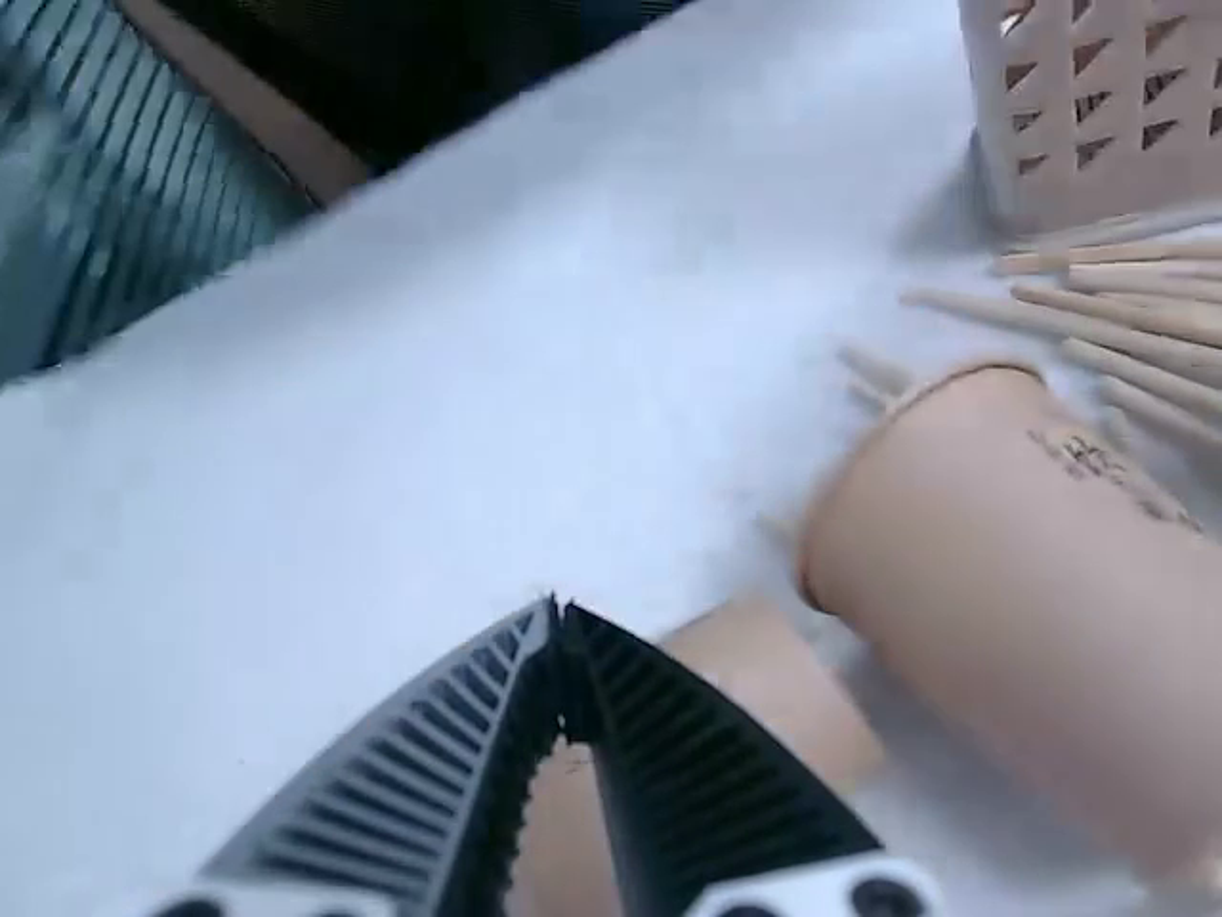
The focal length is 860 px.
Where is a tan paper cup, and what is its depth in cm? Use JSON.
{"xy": [1016, 568], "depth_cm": 15.1}
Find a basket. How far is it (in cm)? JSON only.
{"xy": [1096, 90], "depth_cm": 21.1}
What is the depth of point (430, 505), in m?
0.323
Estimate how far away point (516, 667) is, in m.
0.109
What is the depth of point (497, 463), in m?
0.316
